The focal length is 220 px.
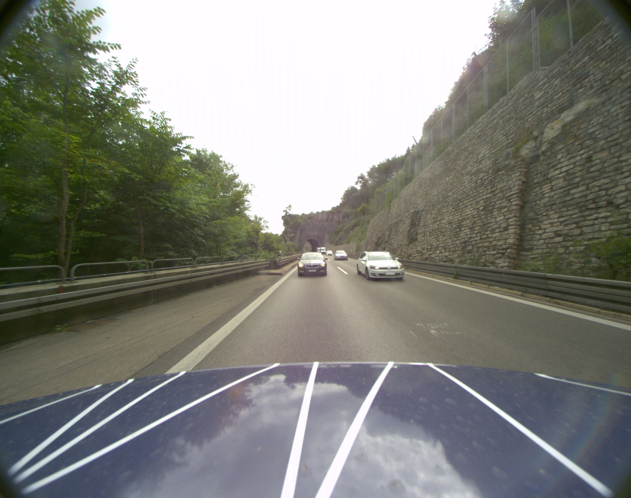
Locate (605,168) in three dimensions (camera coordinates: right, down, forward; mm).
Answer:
(7893, -2264, 6055)

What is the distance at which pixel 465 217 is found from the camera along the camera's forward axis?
11.2 metres

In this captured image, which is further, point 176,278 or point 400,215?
point 400,215

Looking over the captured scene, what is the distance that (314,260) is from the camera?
15.6m

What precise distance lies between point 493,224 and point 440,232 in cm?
407

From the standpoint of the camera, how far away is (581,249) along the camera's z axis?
19.6 feet

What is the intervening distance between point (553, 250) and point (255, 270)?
12977 millimetres

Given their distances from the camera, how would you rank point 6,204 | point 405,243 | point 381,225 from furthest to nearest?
point 381,225 > point 405,243 > point 6,204

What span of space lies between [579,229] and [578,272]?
4.44 ft

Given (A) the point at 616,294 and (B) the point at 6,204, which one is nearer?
(A) the point at 616,294

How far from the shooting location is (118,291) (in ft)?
18.0

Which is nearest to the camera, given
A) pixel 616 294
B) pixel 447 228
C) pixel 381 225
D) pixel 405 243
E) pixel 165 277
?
pixel 616 294

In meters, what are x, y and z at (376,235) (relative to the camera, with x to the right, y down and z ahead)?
(7.54, -2.07, 27.73)

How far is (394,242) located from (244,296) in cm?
1640

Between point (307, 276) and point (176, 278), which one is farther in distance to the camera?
point (307, 276)

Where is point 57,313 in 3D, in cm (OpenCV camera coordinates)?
(-507, 120, 434)

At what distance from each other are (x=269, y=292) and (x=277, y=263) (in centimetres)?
738

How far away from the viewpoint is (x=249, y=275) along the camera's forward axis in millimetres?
13245

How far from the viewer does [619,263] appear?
17.5ft

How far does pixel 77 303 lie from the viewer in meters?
4.63

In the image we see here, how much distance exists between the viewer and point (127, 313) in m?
5.95

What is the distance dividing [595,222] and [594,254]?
1386 mm

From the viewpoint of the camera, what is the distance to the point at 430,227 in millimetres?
14618
